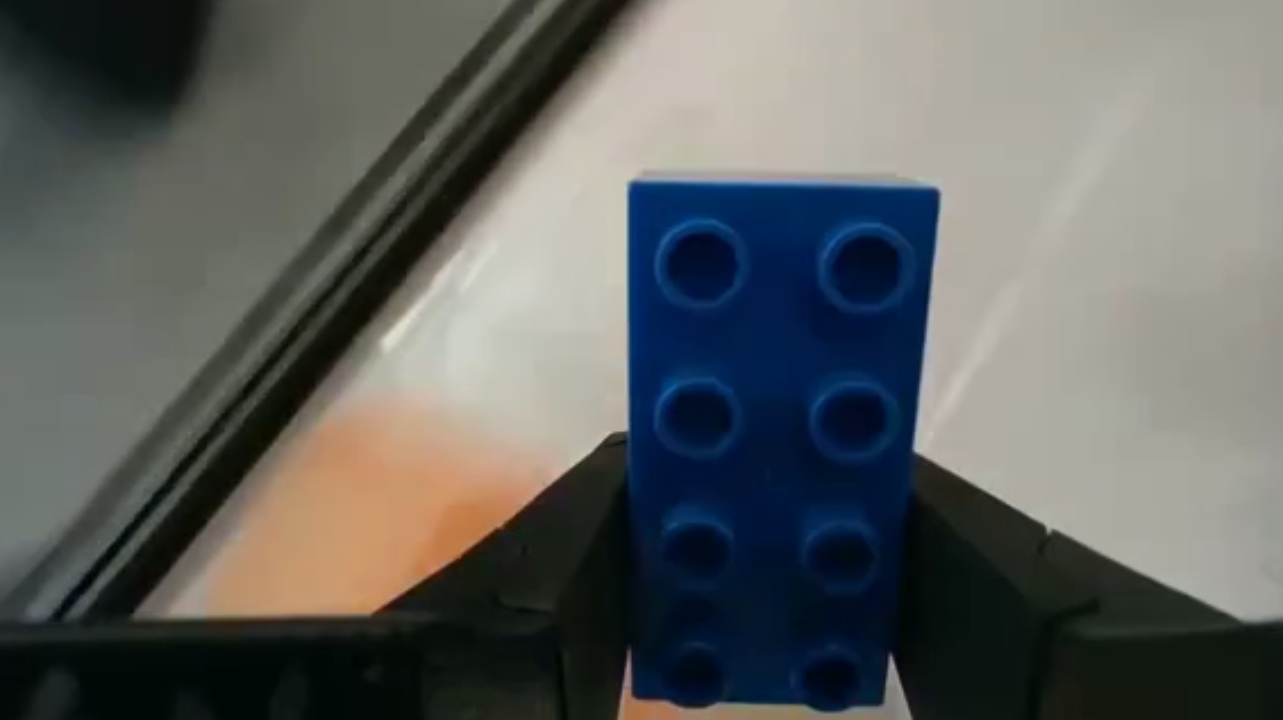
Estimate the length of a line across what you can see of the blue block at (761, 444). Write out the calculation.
Real span ≈ 3.1 cm
Edge pixels: (629, 443), (911, 446)
Span in pixels = √((911 − 629)² + (446 − 443)²) = 282 px
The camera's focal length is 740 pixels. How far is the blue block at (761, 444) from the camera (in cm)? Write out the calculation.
Distance from the camera = focal length × real span / span in pixels = 740 × 3.1 / 282 = 8.1 cm
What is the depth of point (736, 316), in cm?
7.8
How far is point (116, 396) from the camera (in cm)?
34.3
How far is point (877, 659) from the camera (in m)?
0.09
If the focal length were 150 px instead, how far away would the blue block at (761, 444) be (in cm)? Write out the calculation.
Distance from the camera = focal length × real span / span in pixels = 150 × 3.1 / 282 = 1.6 cm
